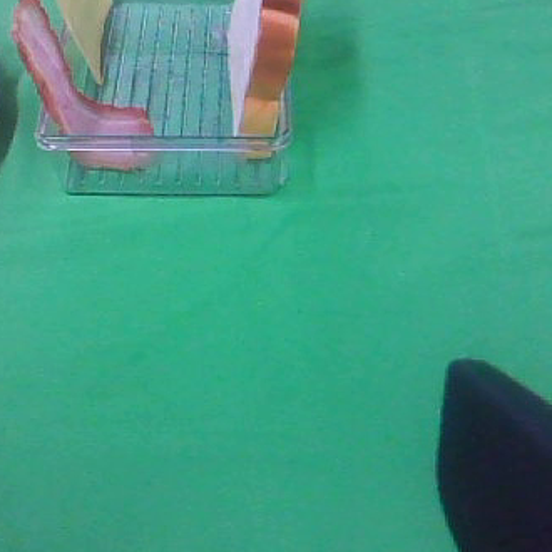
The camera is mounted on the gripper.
### If the gripper were to line up with the bacon strip, would it shift left or right?
My answer: left.

### In the direction the gripper is pointing, how far off is the bacon strip, in mm?
361 millimetres from the fingertips.

